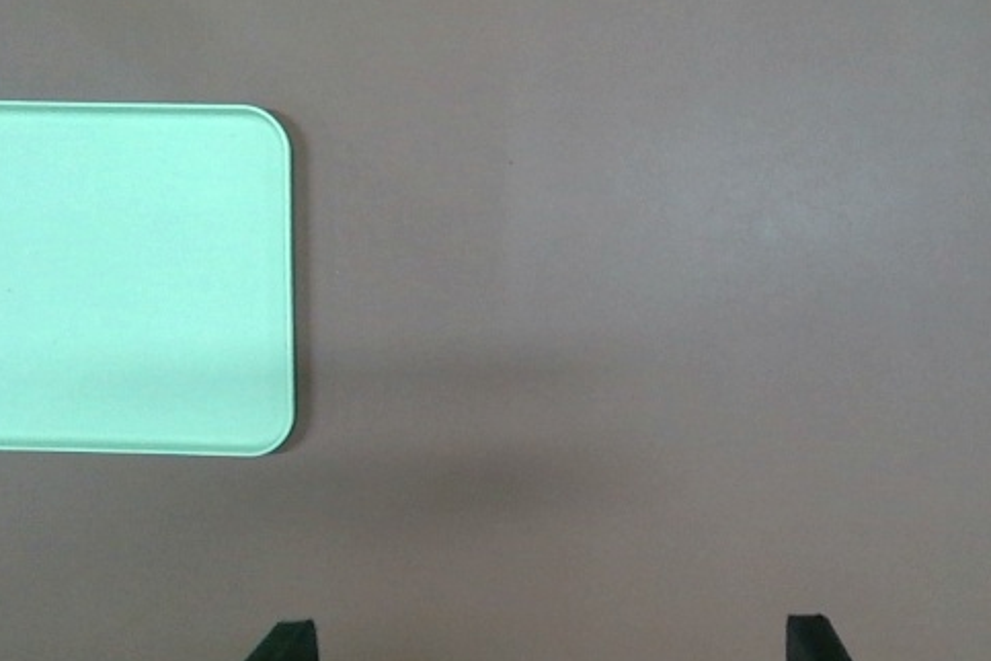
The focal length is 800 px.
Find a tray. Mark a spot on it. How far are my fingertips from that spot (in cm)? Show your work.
Where the fingertips would meet: pixel (554, 629), depth: about 16.4 cm
Tray: pixel (120, 232), depth: about 60.0 cm
Forward = object depth - fingertip depth = 60.0 - 16.4 = 43.6 cm
Right of the fingertips: about -36.0 cm
Down from the fingertips: about -14.1 cm
Straight-line distance = sqrt(forward^2 + right^2 + down^2) = sqrt(43.6^2 + (-36.0)^2 + (-14.1)^2) = 58.3 cm
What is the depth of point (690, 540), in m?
0.614
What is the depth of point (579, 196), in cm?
59.1
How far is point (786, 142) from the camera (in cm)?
58.4
